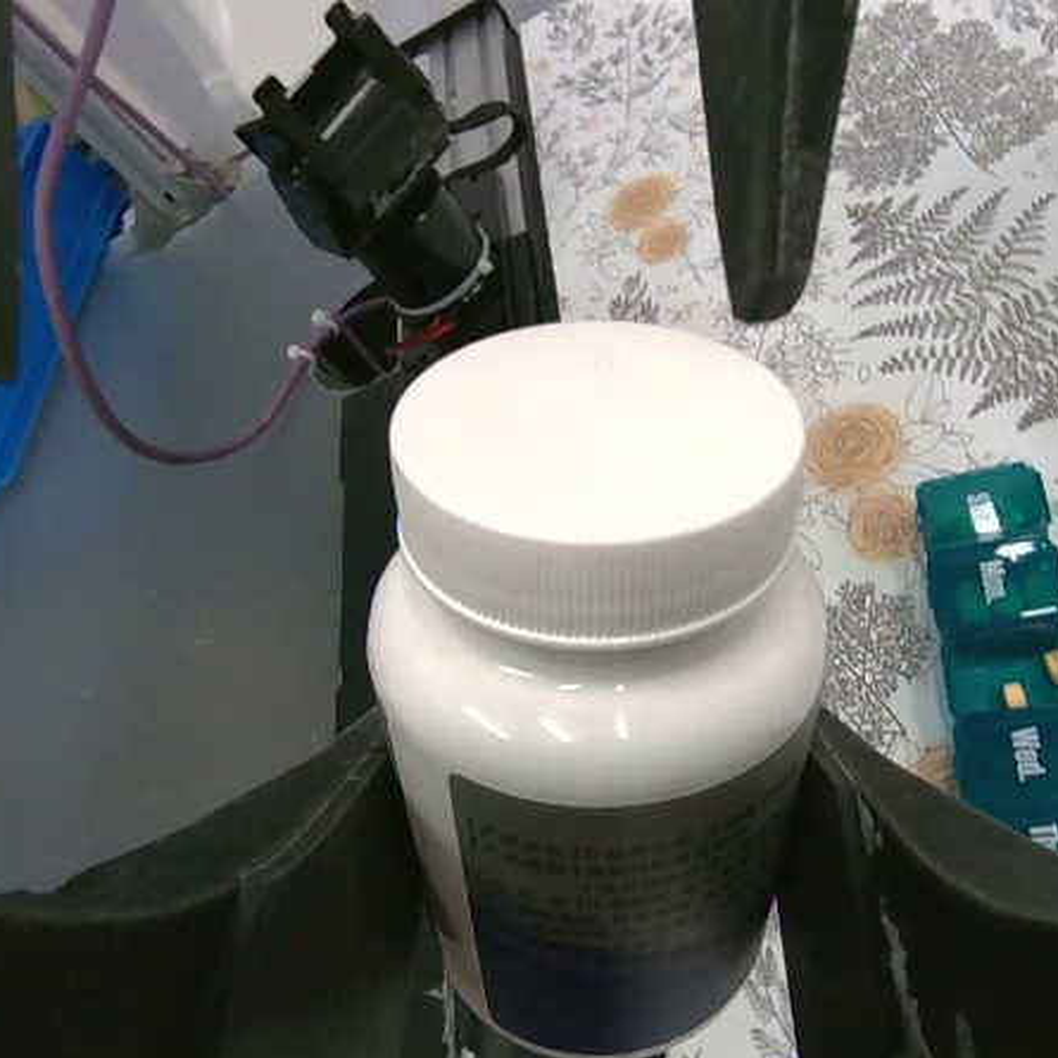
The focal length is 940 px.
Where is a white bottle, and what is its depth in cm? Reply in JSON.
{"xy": [600, 612], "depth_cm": 7.9}
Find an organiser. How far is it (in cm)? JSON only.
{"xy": [1023, 671], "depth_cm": 27.8}
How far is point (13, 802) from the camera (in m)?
0.489
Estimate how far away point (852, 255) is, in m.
0.416
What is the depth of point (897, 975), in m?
0.077
